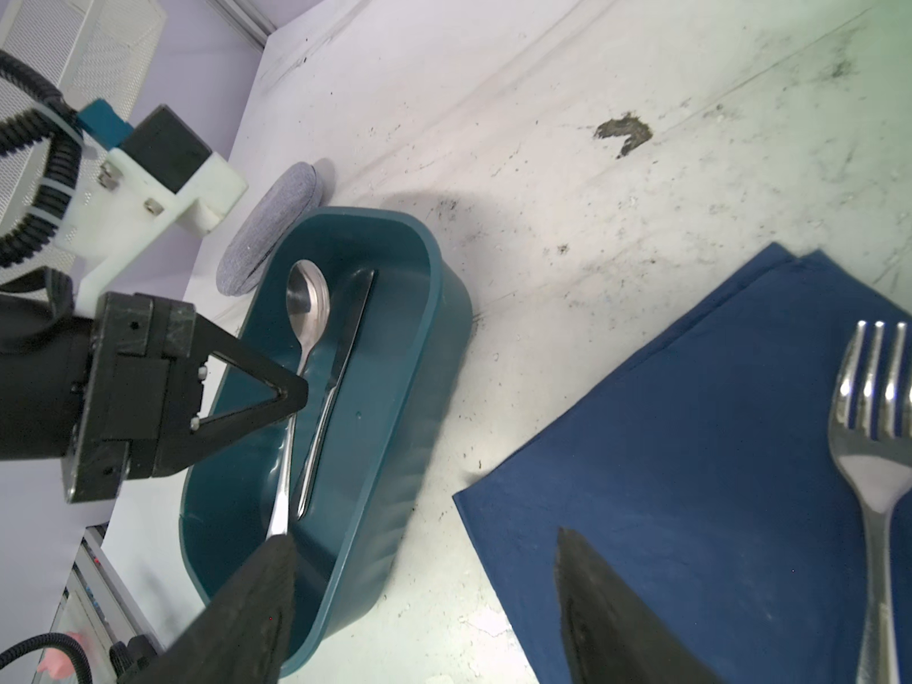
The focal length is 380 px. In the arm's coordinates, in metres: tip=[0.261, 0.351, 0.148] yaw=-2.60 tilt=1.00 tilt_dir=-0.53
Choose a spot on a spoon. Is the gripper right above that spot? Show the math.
Spoon: pixel (308, 290)
Spot straight below the gripper: (565, 518)
Gap right in the image ~ -0.105 m
Gap up in the image ~ 0.113 m
Image right, in the arm's axes = (cos(yaw), sin(yaw)) = (cos(-2.60), sin(-2.60)) = (-0.857, -0.516)
Image up, in the arm's axes = (-sin(yaw), cos(yaw)) = (0.516, -0.857)
Move = gap right * image right + gap up * image up = -0.105 * (-0.857, -0.516) + 0.113 * (0.516, -0.857) = (0.148, -0.043) m
Target = tip + move = (0.261, 0.351) + (0.148, -0.043) = (0.409, 0.308) m
Length of the move = sqrt(0.148**2 + (-0.043)**2) = 0.154 m
Lined up (within 0.02 m)? 0.154 >= 0.02, so no
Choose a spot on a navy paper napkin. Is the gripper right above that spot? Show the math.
Navy paper napkin: pixel (684, 468)
Spot straight below the gripper: (565, 518)
Gap right in the image ~ 0.053 m
Gap up in the image ~ 0.021 m
Image right, in the arm's axes = (cos(yaw), sin(yaw)) = (cos(-2.60), sin(-2.60)) = (-0.857, -0.516)
Image up, in the arm's axes = (-sin(yaw), cos(yaw)) = (0.516, -0.857)
Move = gap right * image right + gap up * image up = 0.053 * (-0.857, -0.516) + 0.021 * (0.516, -0.857) = (-0.035, -0.045) m
Target = tip + move = (0.261, 0.351) + (-0.035, -0.045) = (0.226, 0.306) m
Length of the move = sqrt((-0.035)**2 + (-0.045)**2) = 0.057 m
Lined up (within 0.02 m)? 0.057 >= 0.02, so no
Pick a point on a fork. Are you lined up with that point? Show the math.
Fork: pixel (859, 454)
Spot straight below the gripper: (565, 518)
Gap right in the image ~ 0.109 m
Gap up in the image ~ 0.023 m
Image right, in the arm's axes = (cos(yaw), sin(yaw)) = (cos(-2.60), sin(-2.60)) = (-0.857, -0.516)
Image up, in the arm's axes = (-sin(yaw), cos(yaw)) = (0.516, -0.857)
Move = gap right * image right + gap up * image up = 0.109 * (-0.857, -0.516) + 0.023 * (0.516, -0.857) = (-0.082, -0.076) m
Target = tip + move = (0.261, 0.351) + (-0.082, -0.076) = (0.179, 0.275) m
Length of the move = sqrt((-0.082)**2 + (-0.076)**2) = 0.112 m
Lined up (within 0.02 m)? 0.112 >= 0.02, so no
